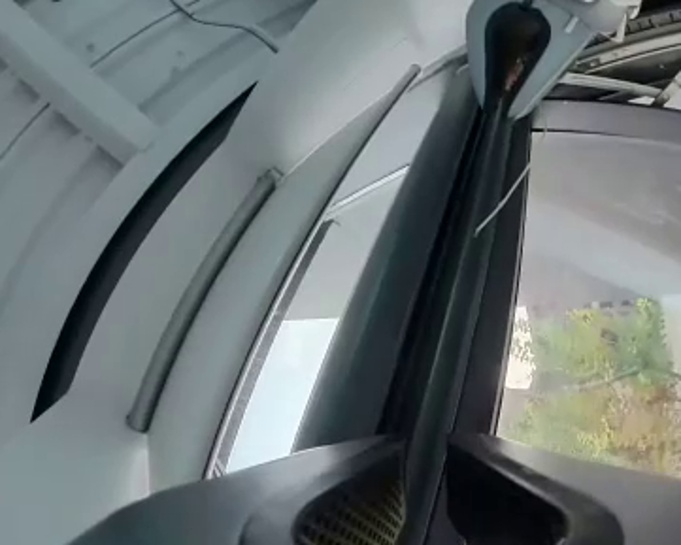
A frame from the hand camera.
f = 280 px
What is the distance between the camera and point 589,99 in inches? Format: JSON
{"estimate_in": 10.6}
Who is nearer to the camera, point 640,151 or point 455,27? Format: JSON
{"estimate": "point 640,151"}
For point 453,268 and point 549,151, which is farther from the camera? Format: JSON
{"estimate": "point 549,151"}
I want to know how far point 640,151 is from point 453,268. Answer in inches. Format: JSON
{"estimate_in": 15.5}
